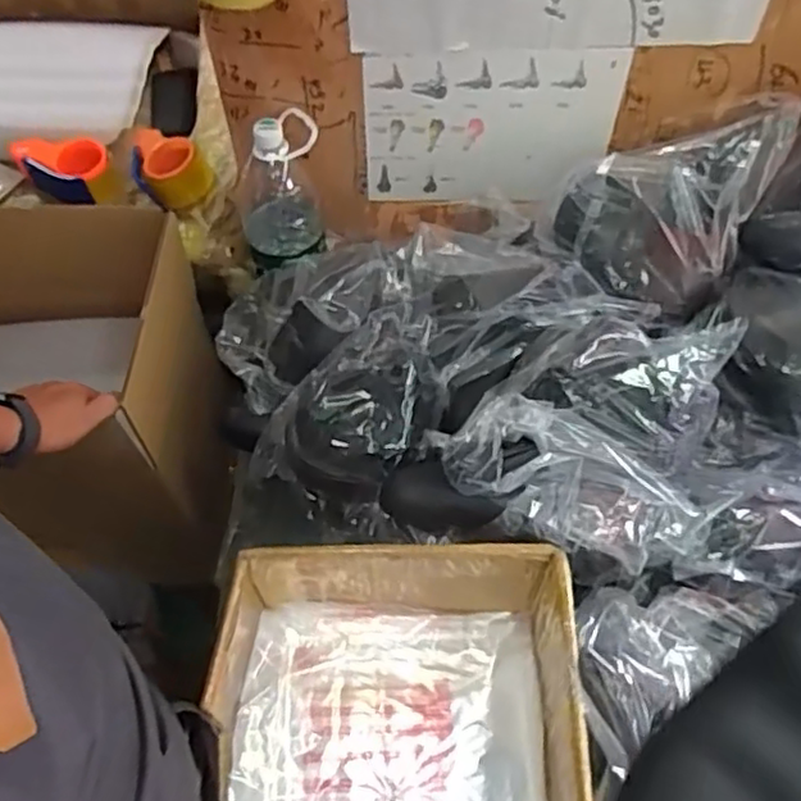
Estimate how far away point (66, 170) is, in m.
1.107
